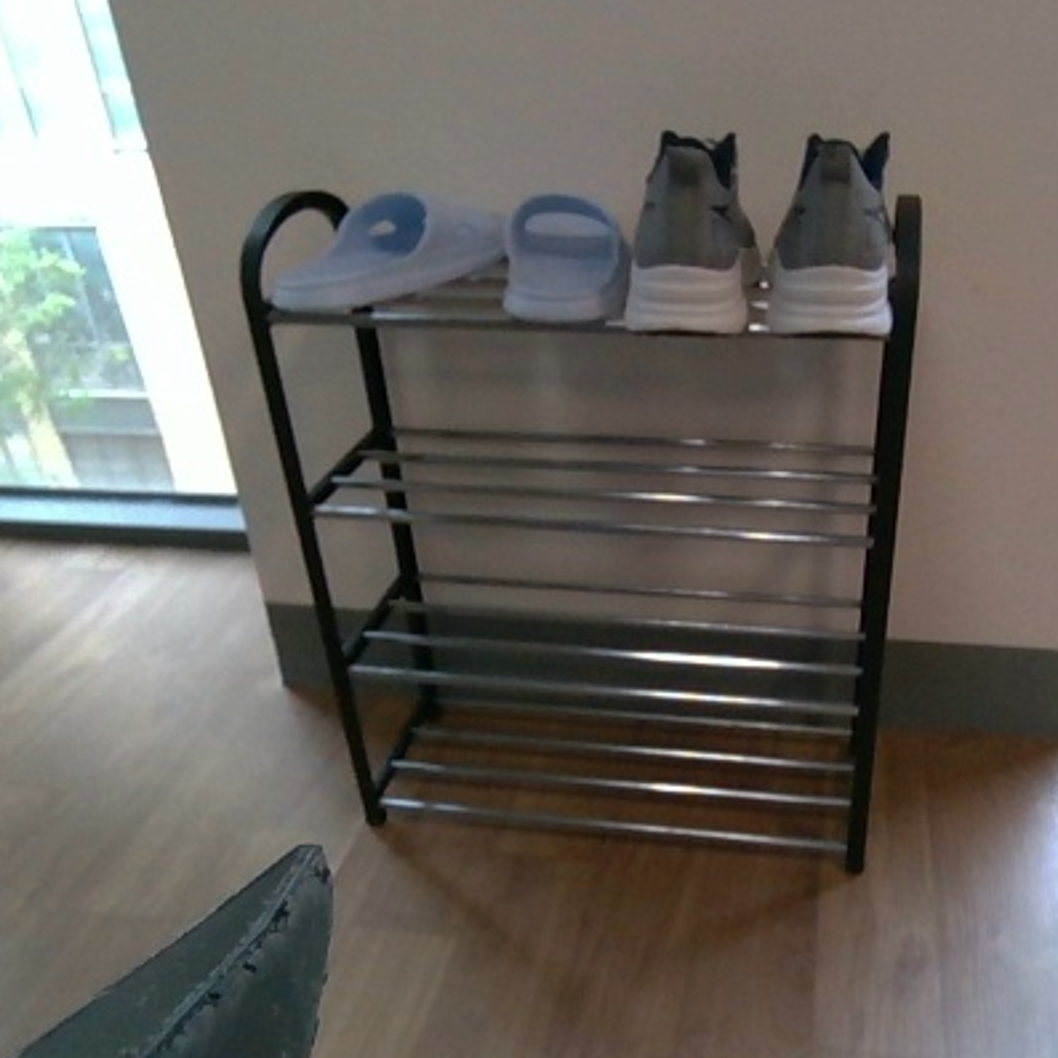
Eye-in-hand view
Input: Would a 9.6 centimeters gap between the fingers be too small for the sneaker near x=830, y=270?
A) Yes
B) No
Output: B
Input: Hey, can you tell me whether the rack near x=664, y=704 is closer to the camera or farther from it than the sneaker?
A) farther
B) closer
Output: A
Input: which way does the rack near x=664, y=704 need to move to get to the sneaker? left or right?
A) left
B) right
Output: B
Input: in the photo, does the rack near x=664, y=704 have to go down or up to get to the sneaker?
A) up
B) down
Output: A
